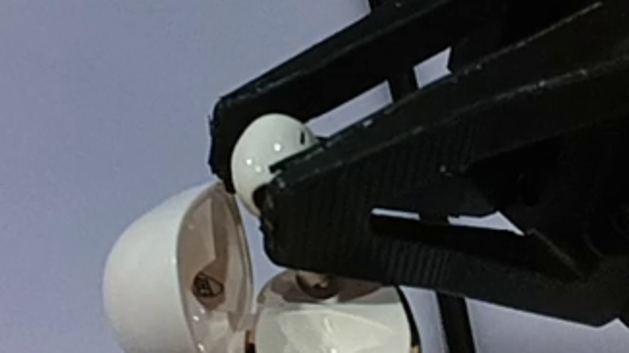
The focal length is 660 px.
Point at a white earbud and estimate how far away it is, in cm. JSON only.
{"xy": [273, 139], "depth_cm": 10.6}
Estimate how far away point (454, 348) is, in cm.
92.7
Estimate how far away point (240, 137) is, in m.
0.108
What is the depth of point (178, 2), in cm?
70.1
